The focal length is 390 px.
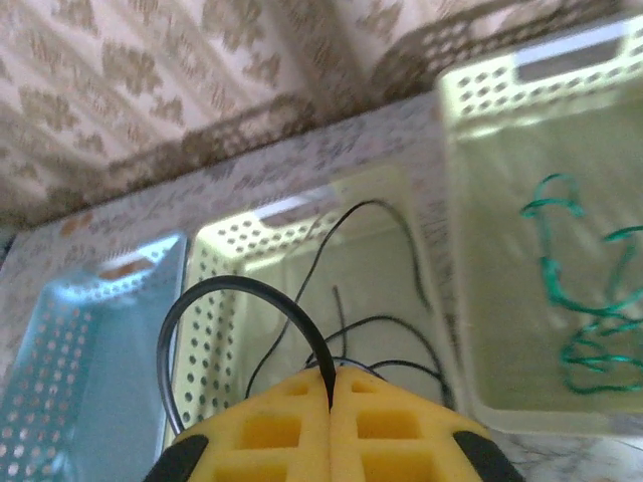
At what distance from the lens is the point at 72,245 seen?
61.1 centimetres

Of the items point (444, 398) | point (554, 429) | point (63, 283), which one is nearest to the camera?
point (554, 429)

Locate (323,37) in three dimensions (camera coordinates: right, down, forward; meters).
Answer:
(-0.002, -0.220, 0.421)

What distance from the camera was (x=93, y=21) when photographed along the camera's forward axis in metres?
0.405

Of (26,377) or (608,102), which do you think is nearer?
(608,102)

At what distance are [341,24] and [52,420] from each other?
1.692ft

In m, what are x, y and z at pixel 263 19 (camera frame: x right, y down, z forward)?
(-0.063, -0.230, 0.405)

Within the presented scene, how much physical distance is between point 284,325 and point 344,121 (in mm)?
284

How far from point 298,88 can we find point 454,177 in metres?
0.261

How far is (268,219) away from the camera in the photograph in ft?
1.218

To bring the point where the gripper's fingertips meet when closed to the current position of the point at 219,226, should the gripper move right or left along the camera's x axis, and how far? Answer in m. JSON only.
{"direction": "left", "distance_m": 0.102}

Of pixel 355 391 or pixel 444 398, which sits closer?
pixel 355 391

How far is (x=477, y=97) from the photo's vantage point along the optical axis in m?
0.361

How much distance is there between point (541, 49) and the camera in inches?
12.55

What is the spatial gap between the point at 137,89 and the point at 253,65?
151 millimetres

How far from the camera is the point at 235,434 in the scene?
6.5 centimetres

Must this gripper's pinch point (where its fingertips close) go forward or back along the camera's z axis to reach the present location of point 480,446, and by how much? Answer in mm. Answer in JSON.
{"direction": "back", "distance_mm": 35}

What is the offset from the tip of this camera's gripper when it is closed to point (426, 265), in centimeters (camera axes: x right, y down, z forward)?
(6.8, -1.9, 17.2)

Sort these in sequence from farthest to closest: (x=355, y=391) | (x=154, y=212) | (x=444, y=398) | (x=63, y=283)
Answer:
(x=154, y=212) → (x=63, y=283) → (x=444, y=398) → (x=355, y=391)

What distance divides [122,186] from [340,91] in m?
0.383

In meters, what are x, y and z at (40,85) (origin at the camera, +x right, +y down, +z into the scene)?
(-0.344, -0.188, 0.469)

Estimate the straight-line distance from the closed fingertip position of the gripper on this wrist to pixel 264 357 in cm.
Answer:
29.0

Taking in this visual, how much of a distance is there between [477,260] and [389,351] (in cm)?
10.8

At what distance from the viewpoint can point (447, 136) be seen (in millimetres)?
313

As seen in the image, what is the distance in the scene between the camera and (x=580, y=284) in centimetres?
29.3

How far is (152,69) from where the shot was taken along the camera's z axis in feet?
1.482
